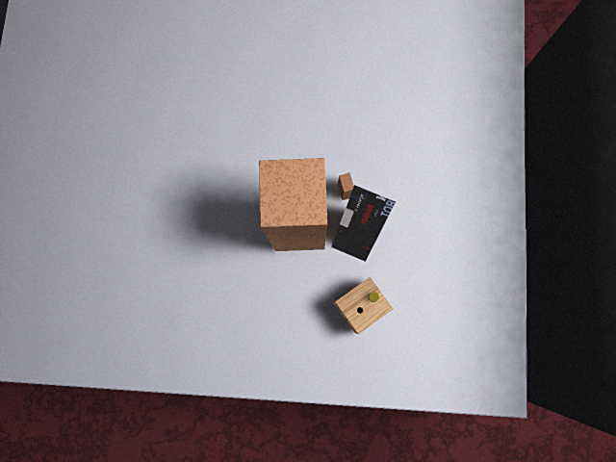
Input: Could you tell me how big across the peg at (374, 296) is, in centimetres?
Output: 1.5 cm
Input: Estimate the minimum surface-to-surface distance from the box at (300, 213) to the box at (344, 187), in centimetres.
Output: 3.3 cm
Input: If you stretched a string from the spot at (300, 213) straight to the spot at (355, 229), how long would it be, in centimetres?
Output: 18.9 cm
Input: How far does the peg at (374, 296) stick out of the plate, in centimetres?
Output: 1.2 cm
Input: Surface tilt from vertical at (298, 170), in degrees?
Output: 90°
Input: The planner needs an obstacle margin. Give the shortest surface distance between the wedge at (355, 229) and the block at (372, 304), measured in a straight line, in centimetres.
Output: 3.2 cm
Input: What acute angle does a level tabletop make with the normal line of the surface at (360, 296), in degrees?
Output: 90°
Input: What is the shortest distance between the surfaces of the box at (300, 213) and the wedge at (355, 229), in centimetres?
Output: 1.2 cm
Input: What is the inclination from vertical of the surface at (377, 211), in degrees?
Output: 24°
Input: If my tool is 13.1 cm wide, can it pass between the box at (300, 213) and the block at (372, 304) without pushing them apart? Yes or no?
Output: No
